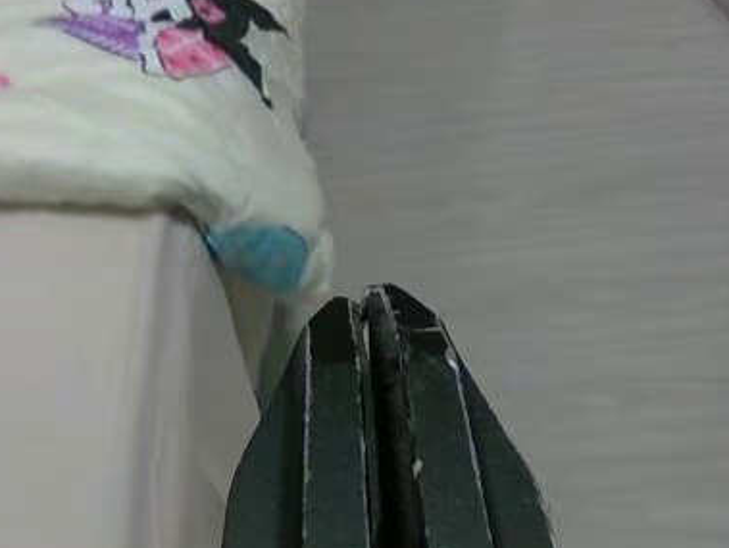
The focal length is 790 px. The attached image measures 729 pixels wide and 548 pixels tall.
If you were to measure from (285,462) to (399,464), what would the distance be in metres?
0.011

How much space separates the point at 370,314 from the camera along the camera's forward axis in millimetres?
98

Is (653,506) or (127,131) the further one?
(653,506)

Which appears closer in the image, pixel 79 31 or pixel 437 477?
pixel 437 477

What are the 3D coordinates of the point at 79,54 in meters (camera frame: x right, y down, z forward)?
(-0.238, -0.184, 0.641)

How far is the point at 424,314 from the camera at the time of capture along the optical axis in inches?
3.76

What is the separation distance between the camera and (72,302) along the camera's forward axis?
0.506 meters

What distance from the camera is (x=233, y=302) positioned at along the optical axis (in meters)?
0.626

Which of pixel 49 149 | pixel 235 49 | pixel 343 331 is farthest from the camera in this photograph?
pixel 235 49

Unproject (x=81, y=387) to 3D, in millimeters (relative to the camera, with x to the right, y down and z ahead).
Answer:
(-169, 68, 467)

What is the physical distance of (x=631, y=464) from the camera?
0.910m

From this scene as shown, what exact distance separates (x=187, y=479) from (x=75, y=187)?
8.84 inches

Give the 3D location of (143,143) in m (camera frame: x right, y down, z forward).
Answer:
(-0.159, -0.094, 0.558)

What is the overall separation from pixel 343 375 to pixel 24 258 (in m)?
0.506

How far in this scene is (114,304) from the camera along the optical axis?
0.502 metres

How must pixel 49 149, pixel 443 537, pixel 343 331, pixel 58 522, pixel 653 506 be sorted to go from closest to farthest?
pixel 443 537
pixel 343 331
pixel 58 522
pixel 49 149
pixel 653 506

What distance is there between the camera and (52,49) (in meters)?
0.652

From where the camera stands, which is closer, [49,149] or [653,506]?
[49,149]

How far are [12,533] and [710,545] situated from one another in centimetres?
72.4

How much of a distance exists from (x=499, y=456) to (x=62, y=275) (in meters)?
0.492

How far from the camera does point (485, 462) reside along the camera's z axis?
0.255ft

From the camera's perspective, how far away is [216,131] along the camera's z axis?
596 mm

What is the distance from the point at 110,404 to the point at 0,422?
0.214ft
